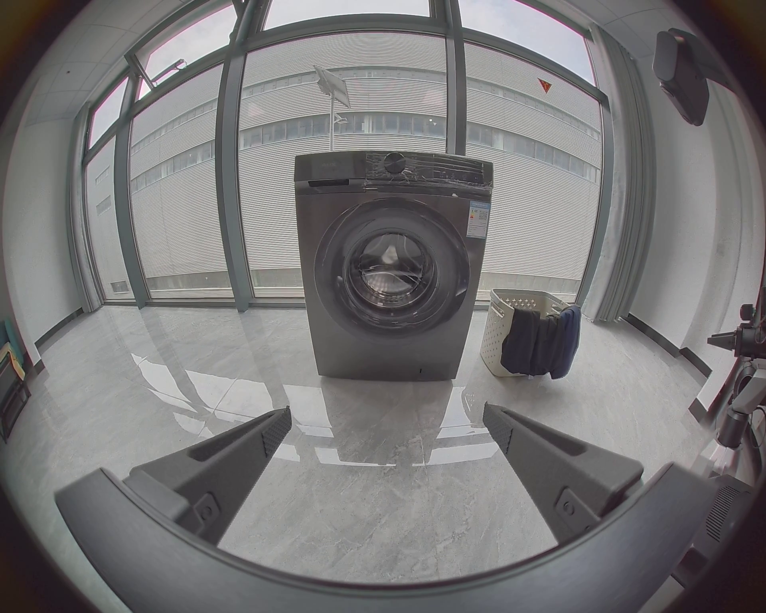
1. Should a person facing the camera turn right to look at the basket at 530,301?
No
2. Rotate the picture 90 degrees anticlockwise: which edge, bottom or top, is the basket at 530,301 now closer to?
Top
